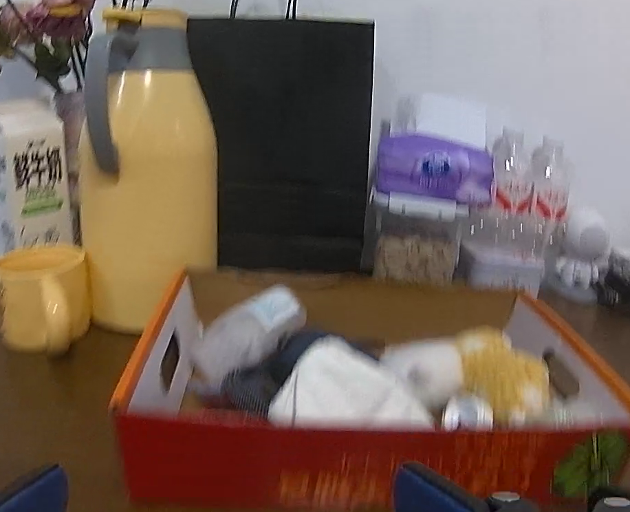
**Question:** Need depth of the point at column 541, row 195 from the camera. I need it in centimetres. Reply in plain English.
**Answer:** The z-distance from the camera to the point at column 541, row 195 is 68.8 centimeters.

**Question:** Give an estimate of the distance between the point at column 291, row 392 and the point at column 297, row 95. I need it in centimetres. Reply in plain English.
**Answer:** The straight-line distance between the point at column 291, row 392 and the point at column 297, row 95 is 40.1 centimeters.

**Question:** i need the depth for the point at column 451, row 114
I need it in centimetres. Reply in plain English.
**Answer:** From the viewpoint of this photo, the point at column 451, row 114 is 63.1 centimeters away.

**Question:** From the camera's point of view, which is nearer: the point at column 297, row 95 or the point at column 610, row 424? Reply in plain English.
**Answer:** Checking the point at column 297, row 95 against the point at column 610, row 424, the one with less depth is the point at column 610, row 424.

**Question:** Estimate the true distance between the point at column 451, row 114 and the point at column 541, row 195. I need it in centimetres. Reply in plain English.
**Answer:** The point at column 451, row 114 and the point at column 541, row 195 sit about 18.2 centimeters from each other.

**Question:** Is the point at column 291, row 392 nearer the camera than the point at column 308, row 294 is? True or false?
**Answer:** true

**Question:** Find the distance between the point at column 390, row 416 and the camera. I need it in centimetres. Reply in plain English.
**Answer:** The point at column 390, row 416 is at a depth of 28.2 centimeters.

